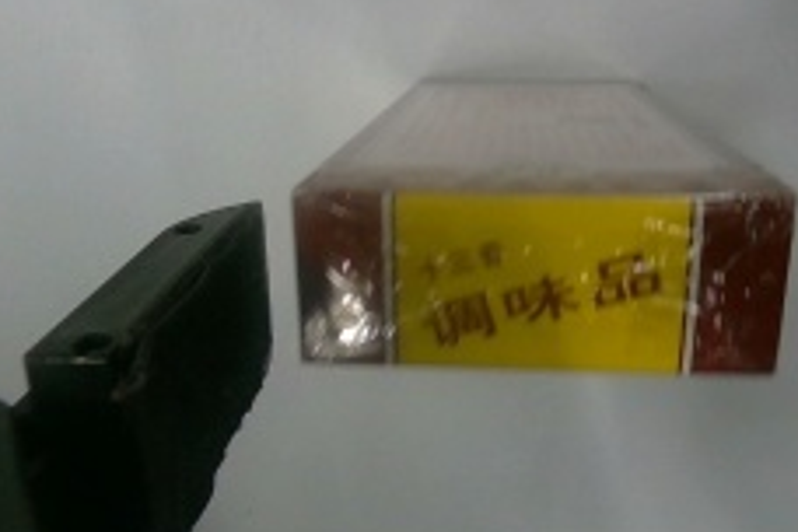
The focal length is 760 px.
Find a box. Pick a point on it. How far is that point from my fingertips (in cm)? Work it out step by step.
Where the fingertips would meet: pixel (534, 275), depth ≈ 11.2 cm
Box: pixel (533, 232), depth ≈ 8.8 cm
Ahead = object depth − fingertip depth = 8.8 − 11.2 = -2.4 cm
Right of the fingertips ≈ -0.2 cm
Down from the fingertips ≈ -0.7 cm
Total distance = √(ahead² + right² + down²) = √((-2.4)² + (-0.2)² + (-0.7)²) = 2.5 cm
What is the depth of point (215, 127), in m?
0.21
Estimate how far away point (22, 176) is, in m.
0.22
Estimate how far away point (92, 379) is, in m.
0.07
